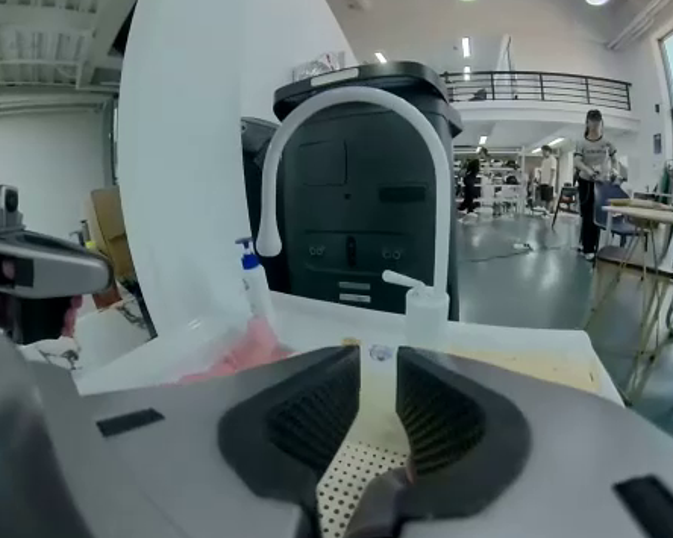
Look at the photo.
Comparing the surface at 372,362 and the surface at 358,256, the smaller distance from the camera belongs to the surface at 372,362.
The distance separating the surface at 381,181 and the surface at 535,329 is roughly 465 millimeters.
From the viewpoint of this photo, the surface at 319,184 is 617 millimeters away.
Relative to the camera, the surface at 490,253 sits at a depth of 1984 millimeters.
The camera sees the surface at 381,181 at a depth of 538 millimeters.
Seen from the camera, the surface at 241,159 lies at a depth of 515 millimeters.
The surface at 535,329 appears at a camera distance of 275 millimeters.
